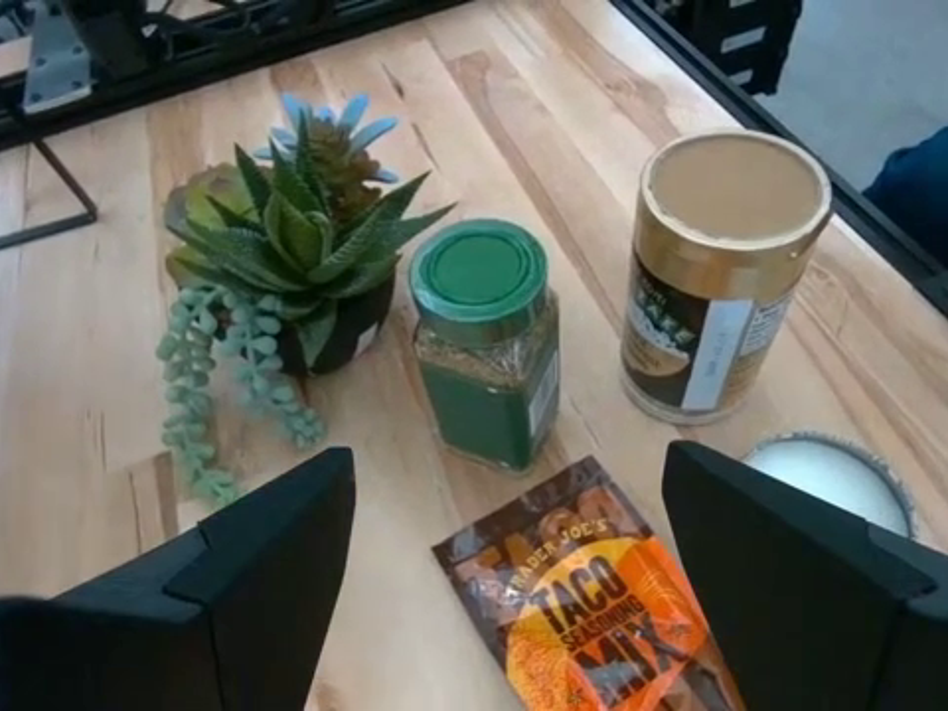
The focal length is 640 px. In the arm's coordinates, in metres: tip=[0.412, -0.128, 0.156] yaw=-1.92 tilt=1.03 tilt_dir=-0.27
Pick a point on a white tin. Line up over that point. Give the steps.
White tin: pixel (820, 476)
Spot straight below the gripper: (546, 673)
Offset right in the image ≈ 0.104 m
Offset up in the image ≈ 0.057 m
Image right, in the arm's axes = (cos(yaw), sin(yaw)) = (cos(-1.92), sin(-1.92)) = (-0.342, -0.940)
Image up, in the arm's axes = (-sin(yaw), cos(yaw)) = (0.940, -0.342)
Move = offset right * image right + offset up * image up = 0.104 * (-0.342, -0.940) + 0.057 * (0.940, -0.342) = (0.018, -0.117) m
Goal = tip + move = (0.412, -0.128) + (0.018, -0.117) = (0.430, -0.245) m
Length of the move = sqrt(0.018^2 + (-0.117)^2) = 0.118 m
Lined up before the move (within 0.02 m)? 0.118 >= 0.02, so no
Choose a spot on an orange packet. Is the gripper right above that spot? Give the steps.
Orange packet: pixel (583, 591)
Spot straight below the gripper: (546, 673)
Offset right in the image ≈ 0.017 m
Offset up in the image ≈ 0.030 m
Image right, in the arm's axes = (cos(yaw), sin(yaw)) = (cos(-1.92), sin(-1.92)) = (-0.342, -0.940)
Image up, in the arm's axes = (-sin(yaw), cos(yaw)) = (0.940, -0.342)
Move = offset right * image right + offset up * image up = 0.017 * (-0.342, -0.940) + 0.030 * (0.940, -0.342) = (0.022, -0.026) m
Goal = tip + move = (0.412, -0.128) + (0.022, -0.026) = (0.434, -0.154) m
Length of the move = sqrt(0.022^2 + (-0.026)^2) = 0.034 m
Lined up (within 0.02 m)? 0.034 >= 0.02, so no
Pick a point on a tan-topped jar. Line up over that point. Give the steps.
Tan-topped jar: pixel (721, 277)
Spot straight below the gripper: (546, 673)
Offset right in the image ≈ 0.066 m
Offset up in the image ≈ 0.093 m
Image right, in the arm's axes = (cos(yaw), sin(yaw)) = (cos(-1.92), sin(-1.92)) = (-0.342, -0.940)
Image up, in the arm's axes = (-sin(yaw), cos(yaw)) = (0.940, -0.342)
Move = offset right * image right + offset up * image up = 0.066 * (-0.342, -0.940) + 0.093 * (0.940, -0.342) = (0.065, -0.094) m
Goal = tip + move = (0.412, -0.128) + (0.065, -0.094) = (0.477, -0.222) m
Length of the move = sqrt(0.065^2 + (-0.094)^2) = 0.114 m
Lined up before the move (within 0.02 m)? 0.114 >= 0.02, so no
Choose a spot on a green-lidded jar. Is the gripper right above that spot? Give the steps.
Green-lidded jar: pixel (484, 338)
Spot straight below the gripper: (546, 673)
Offset right in the image ≈ -0.010 m
Offset up in the image ≈ 0.080 m
Image right, in the arm's axes = (cos(yaw), sin(yaw)) = (cos(-1.92), sin(-1.92)) = (-0.342, -0.940)
Image up, in the arm's axes = (-sin(yaw), cos(yaw)) = (0.940, -0.342)
Move = offset right * image right + offset up * image up = -0.010 * (-0.342, -0.940) + 0.080 * (0.940, -0.342) = (0.079, -0.018) m
Goal = tip + move = (0.412, -0.128) + (0.079, -0.018) = (0.491, -0.146) m
Length of the move = sqrt(0.079^2 + (-0.018)^2) = 0.081 m
Lined up (within 0.02 m)? 0.081 >= 0.02, so no
